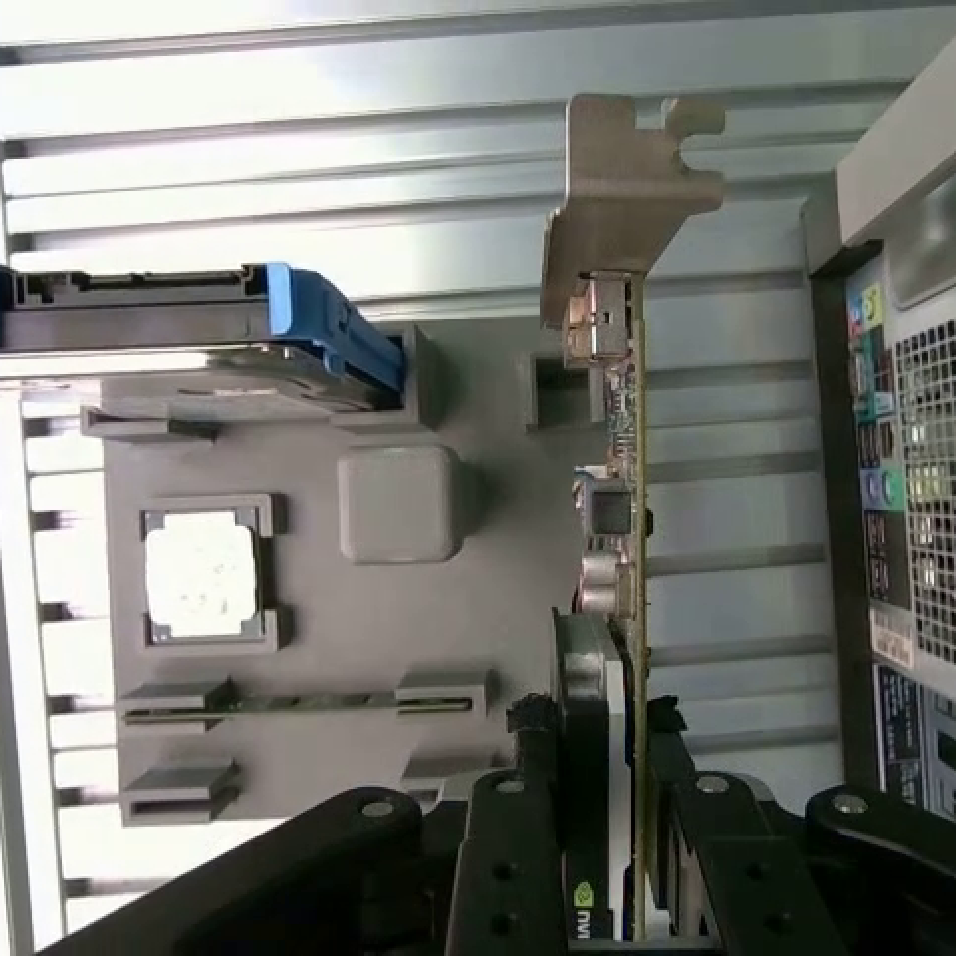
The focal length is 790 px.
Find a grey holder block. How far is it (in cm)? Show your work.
Pixel: (170, 795)
Opposite edges: (176, 767), (181, 821)
Span in pixels = sqrt((181 - 176)**2 + (821 - 767)**2) = 54 px
Actual span ~ 2.2 cm
Distance from the camera = focal length * actual span / span in pixels = 790 * 2.2 / 54 = 32.2 cm
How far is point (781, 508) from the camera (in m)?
0.34
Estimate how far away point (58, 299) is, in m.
0.18
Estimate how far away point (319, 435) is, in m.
0.33
